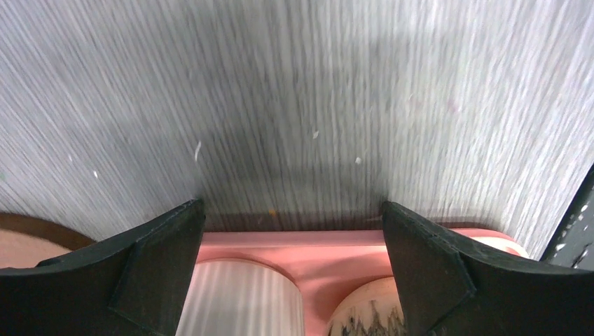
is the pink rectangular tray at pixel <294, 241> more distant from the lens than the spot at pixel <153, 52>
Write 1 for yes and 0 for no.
1
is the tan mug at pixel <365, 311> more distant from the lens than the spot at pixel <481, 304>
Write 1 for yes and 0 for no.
1
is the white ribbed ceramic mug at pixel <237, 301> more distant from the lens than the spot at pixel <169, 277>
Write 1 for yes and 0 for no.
1
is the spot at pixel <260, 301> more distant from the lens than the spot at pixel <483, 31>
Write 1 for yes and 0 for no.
1
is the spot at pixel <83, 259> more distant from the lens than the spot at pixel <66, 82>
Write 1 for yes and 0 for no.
0
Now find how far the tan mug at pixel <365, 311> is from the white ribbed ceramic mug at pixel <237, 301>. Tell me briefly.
Estimated: 0.066 m.
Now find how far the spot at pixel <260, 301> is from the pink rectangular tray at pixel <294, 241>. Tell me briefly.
Looks like 0.032 m.
